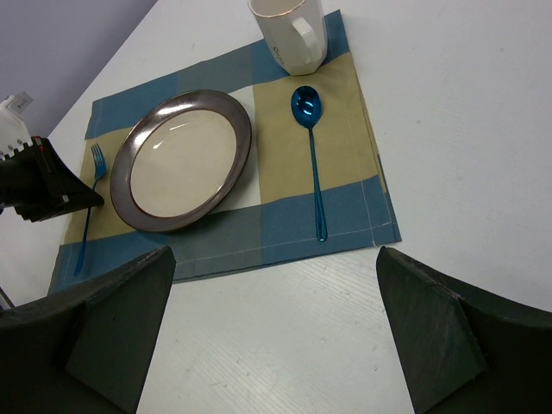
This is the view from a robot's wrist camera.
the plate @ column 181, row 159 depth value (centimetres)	48.4
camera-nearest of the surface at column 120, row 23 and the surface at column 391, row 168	surface at column 391, row 168
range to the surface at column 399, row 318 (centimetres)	12.0
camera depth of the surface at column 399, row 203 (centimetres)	36.1
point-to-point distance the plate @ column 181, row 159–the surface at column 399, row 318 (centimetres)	41.7
